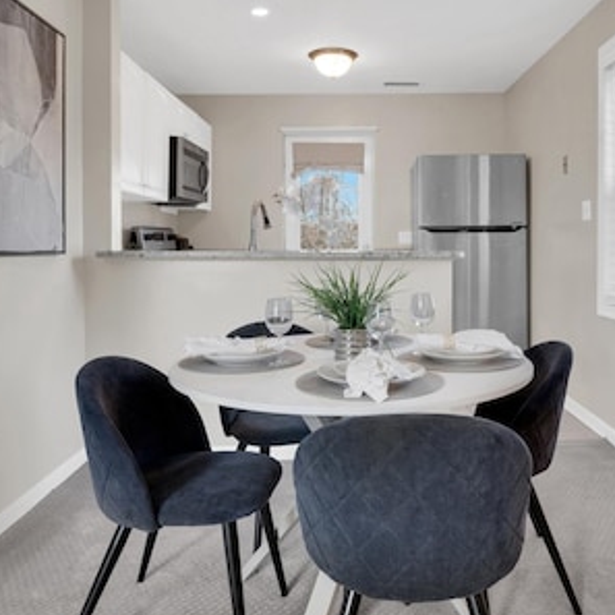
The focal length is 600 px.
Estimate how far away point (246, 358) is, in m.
1.686
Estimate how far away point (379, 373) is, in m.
1.367
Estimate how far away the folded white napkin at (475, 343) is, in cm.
193.2
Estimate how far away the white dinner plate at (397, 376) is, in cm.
152.5
